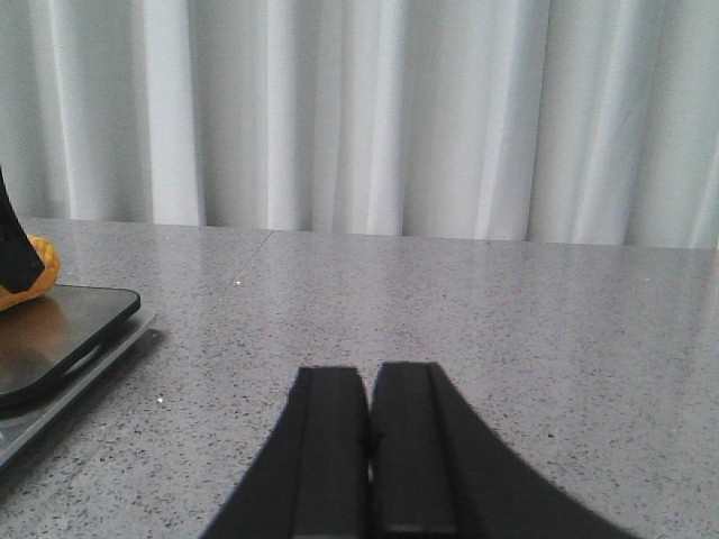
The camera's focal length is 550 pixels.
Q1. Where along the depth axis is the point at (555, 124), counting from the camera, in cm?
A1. It's 67.6 centimetres away.

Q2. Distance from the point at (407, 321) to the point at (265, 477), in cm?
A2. 38.7 centimetres or so.

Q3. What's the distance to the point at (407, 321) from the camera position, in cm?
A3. It's about 45.5 centimetres away.

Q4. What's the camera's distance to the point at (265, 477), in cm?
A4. The camera is 7.3 centimetres from the point at (265, 477).

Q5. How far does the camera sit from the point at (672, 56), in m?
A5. Approximately 0.643 metres.

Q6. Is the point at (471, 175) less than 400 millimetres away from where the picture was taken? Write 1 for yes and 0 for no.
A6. 0

